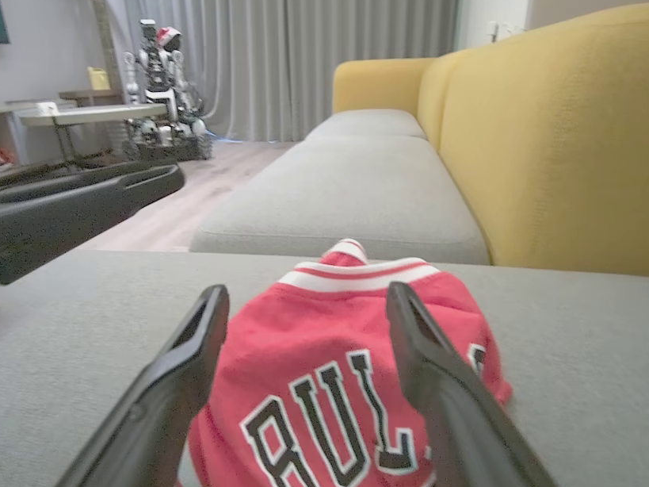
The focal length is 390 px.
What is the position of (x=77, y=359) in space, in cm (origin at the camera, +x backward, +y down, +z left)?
(-31.7, 9.7, 20.5)

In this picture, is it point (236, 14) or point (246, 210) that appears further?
point (236, 14)

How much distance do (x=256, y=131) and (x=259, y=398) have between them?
3513mm

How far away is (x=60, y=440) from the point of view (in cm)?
24.8

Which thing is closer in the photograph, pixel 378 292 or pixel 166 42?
pixel 378 292

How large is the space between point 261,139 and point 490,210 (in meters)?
3.064

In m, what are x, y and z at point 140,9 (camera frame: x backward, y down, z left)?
(-3.141, -1.977, 1.551)

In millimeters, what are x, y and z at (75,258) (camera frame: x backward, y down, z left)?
(-523, 22, 344)

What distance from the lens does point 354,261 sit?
229mm

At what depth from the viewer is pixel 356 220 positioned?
26.58 inches

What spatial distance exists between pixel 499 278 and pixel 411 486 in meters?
0.326

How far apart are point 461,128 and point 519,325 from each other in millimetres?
796

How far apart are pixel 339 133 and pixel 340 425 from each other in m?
1.477

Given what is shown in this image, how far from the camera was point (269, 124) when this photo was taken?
3440mm

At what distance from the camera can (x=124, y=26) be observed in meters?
2.963

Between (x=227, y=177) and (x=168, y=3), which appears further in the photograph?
(x=168, y=3)

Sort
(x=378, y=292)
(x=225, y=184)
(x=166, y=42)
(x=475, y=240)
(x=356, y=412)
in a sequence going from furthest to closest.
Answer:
(x=166, y=42) → (x=225, y=184) → (x=475, y=240) → (x=378, y=292) → (x=356, y=412)

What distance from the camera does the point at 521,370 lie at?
0.306m

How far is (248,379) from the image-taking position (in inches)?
7.35

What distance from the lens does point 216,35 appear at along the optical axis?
318.3 cm

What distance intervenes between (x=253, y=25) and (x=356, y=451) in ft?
11.624

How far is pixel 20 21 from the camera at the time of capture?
2244 mm

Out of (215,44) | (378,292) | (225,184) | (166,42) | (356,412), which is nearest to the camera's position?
(356,412)
